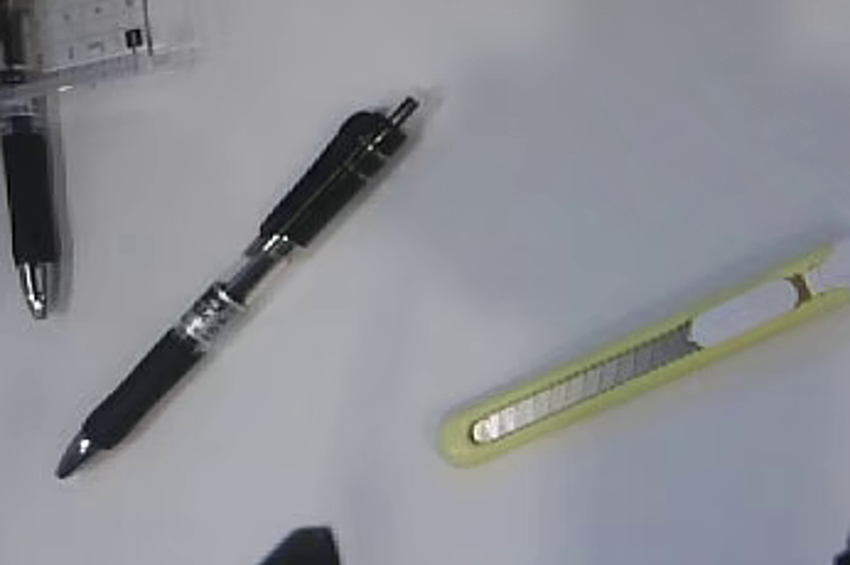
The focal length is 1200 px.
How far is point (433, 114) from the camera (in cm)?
33.4
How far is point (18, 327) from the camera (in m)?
0.359
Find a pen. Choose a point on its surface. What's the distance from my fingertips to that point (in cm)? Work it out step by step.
Where the fingertips would meet: at (579, 555), depth ≈ 12.1 cm
Pen: at (367, 141), depth ≈ 32.8 cm
Ahead = object depth − fingertip depth = 32.8 − 12.1 = 20.7 cm
Right of the fingertips ≈ -6.0 cm
Down from the fingertips ≈ -6.9 cm
Distance = √(ahead² + right² + down²) = √(20.7² + (-6.0)² + (-6.9)²) = 22.6 cm
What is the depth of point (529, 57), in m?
0.329
